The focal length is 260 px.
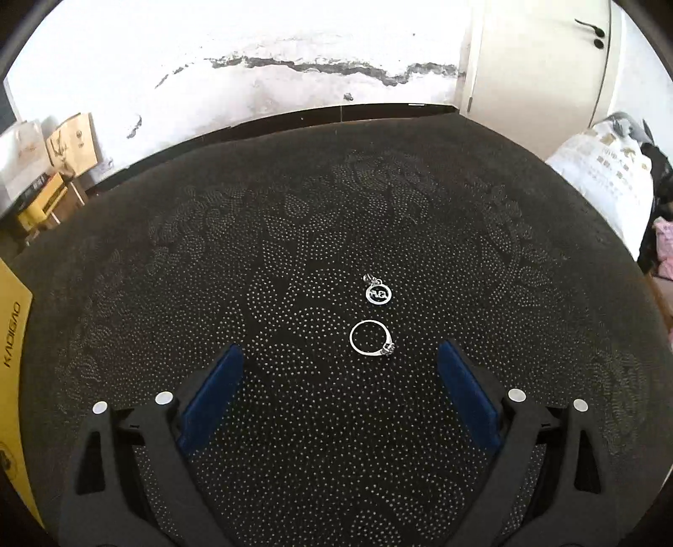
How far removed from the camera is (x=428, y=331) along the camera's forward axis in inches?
4.78

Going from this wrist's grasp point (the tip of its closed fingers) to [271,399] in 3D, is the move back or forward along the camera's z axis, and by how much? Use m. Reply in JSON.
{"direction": "back", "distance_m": 0.027}

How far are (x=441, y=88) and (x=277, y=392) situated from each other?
1.821m

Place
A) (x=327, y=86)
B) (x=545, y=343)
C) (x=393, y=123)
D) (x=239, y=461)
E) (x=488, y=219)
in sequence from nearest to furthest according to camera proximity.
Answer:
(x=239, y=461) < (x=545, y=343) < (x=488, y=219) < (x=393, y=123) < (x=327, y=86)

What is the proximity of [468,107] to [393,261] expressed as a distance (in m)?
1.713

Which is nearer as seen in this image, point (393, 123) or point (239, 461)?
point (239, 461)

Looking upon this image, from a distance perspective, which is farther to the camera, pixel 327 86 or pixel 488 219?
pixel 327 86

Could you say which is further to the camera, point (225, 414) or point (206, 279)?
point (206, 279)

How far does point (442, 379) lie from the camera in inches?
3.96

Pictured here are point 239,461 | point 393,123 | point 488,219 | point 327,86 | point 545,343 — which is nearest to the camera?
point 239,461

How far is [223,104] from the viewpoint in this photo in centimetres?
104.3

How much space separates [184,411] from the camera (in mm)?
61

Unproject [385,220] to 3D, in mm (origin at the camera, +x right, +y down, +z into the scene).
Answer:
(32, -35, 167)

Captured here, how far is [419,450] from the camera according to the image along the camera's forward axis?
0.288ft

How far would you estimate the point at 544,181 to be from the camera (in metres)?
0.215

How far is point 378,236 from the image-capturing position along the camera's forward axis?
160 mm

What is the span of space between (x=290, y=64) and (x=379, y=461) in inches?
58.17

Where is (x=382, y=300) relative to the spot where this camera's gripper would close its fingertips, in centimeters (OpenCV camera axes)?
(2.3, -2.1, 0.2)

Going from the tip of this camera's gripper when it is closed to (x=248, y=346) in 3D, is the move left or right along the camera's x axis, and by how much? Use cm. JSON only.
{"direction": "left", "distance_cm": 4.4}

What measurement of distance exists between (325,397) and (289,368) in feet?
0.071

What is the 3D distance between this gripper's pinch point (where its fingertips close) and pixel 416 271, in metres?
0.059

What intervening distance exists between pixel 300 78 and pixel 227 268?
1.374m

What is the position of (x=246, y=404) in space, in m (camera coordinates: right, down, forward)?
(-0.041, 0.060, 0.101)

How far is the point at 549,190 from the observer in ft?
0.671

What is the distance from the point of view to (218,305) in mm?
132

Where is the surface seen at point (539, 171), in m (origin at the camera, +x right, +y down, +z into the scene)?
(0.249, -0.125, 0.228)

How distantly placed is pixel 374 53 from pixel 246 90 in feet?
2.371
